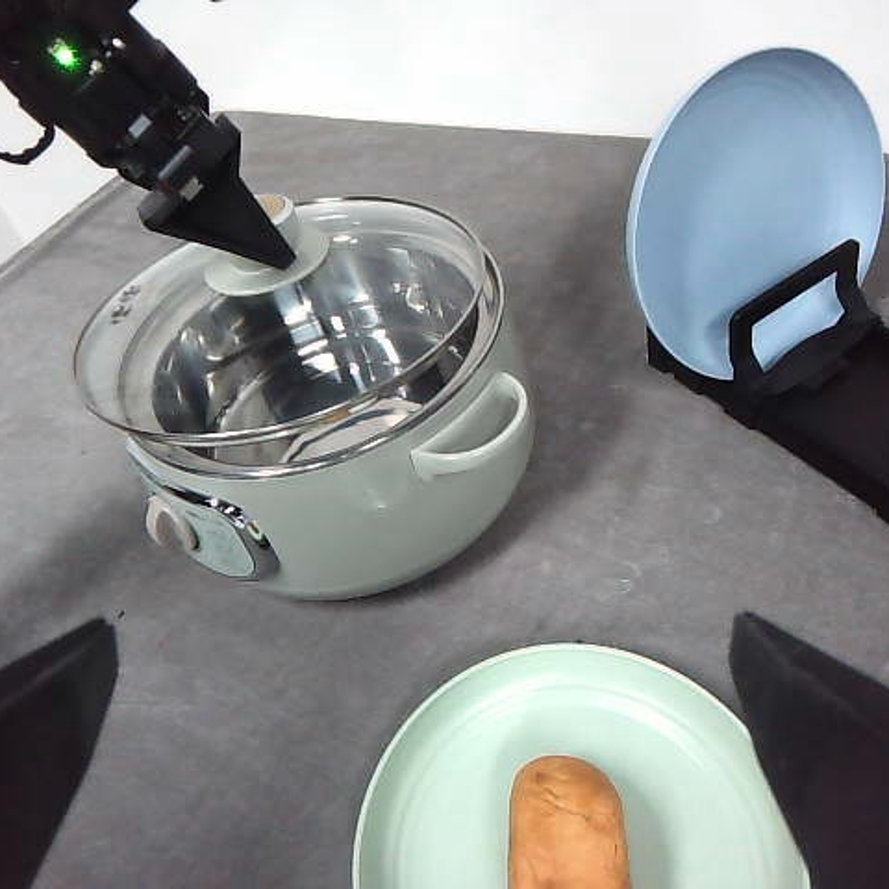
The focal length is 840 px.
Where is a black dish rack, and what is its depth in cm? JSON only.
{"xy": [875, 415], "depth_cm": 52.1}
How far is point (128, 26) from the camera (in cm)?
38.0
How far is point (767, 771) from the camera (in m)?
0.104
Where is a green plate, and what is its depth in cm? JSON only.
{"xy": [706, 828], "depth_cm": 38.5}
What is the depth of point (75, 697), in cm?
9.8
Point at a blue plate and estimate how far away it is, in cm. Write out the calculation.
Pixel: (763, 175)
Endpoints: (636, 291), (871, 113)
Span in the image = sqrt((871 - 636)^2 + (291 - 113)^2) = 295 px
Actual span: about 19.1 cm
Distance from the camera = focal length * actual span / span in the image = 840 * 19.1 / 295 = 54.4 cm
